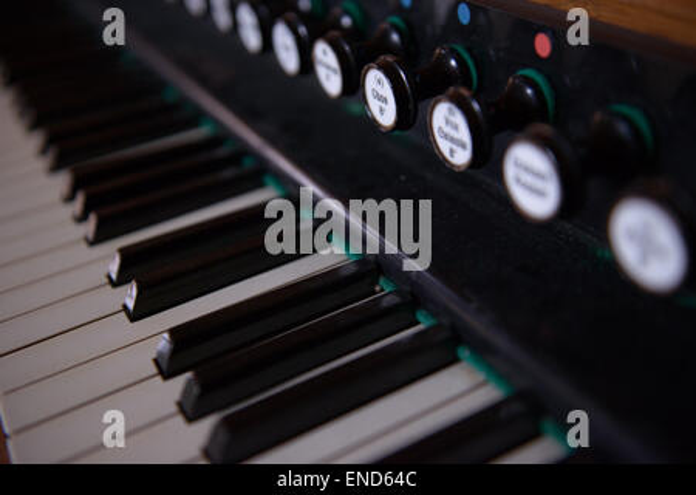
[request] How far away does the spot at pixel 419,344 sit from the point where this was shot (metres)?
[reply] roughly 0.332 metres
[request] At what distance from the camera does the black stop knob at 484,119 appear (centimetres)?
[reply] roughly 31.1 centimetres
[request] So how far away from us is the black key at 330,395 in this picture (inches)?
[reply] roughly 12.7 inches
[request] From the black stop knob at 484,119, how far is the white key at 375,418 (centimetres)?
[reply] roughly 9.1 centimetres
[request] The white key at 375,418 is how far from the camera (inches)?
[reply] roughly 12.6 inches
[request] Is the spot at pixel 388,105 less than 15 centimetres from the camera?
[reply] nope
